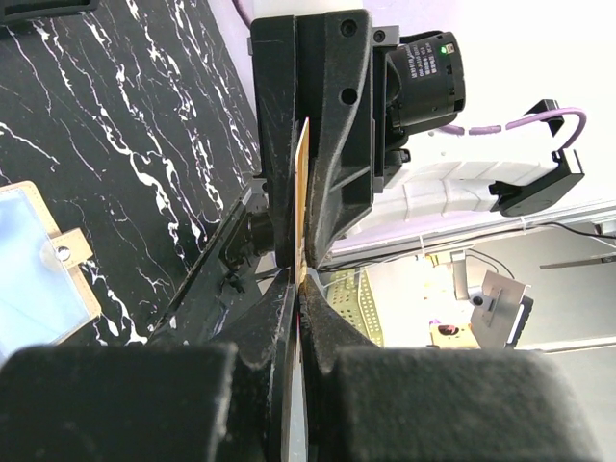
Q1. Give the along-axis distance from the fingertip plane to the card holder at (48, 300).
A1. approx. 1.5 in

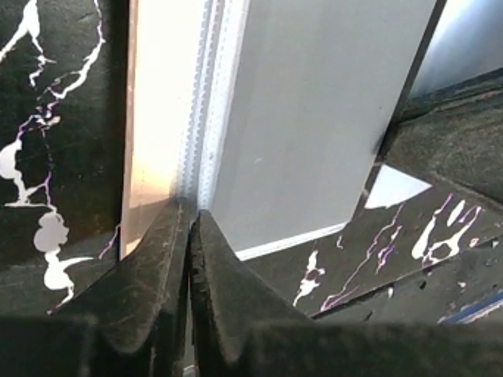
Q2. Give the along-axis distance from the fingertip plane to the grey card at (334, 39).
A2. approx. 0.7 in

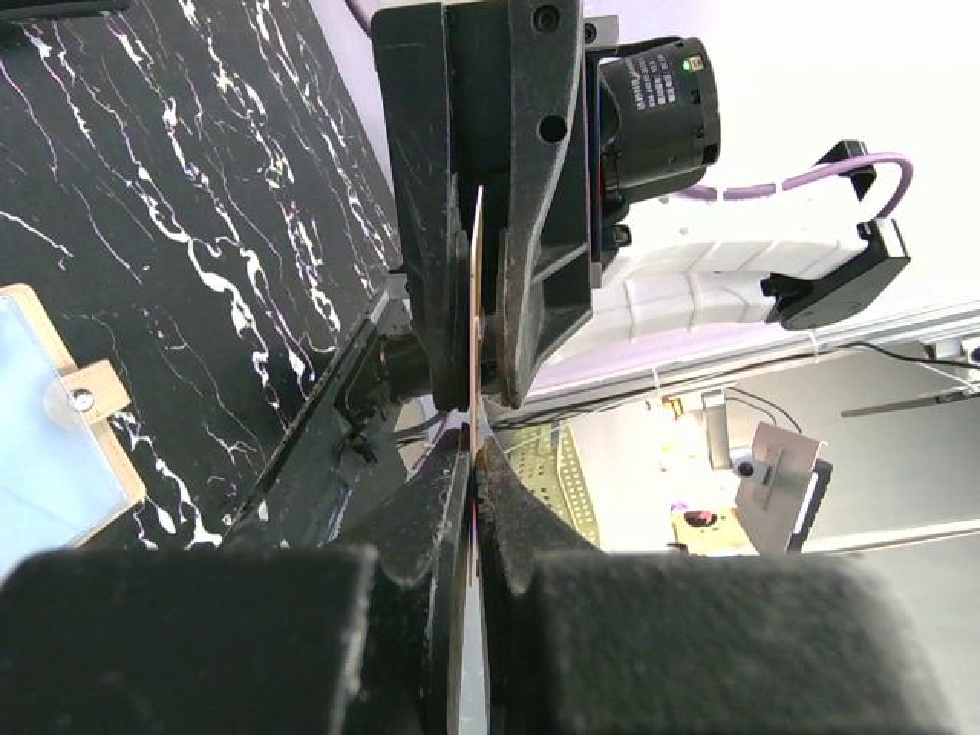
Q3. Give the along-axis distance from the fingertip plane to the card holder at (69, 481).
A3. approx. 1.3 in

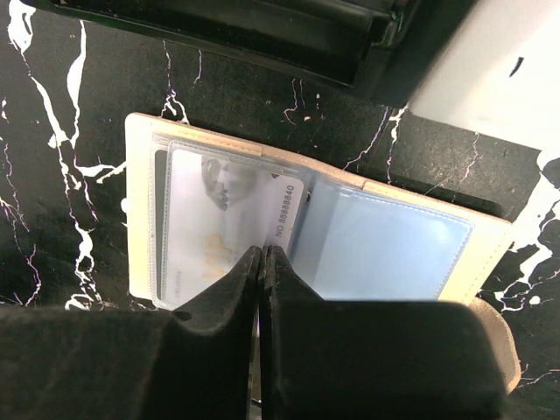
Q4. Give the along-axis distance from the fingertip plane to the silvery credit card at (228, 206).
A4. approx. 0.5 in

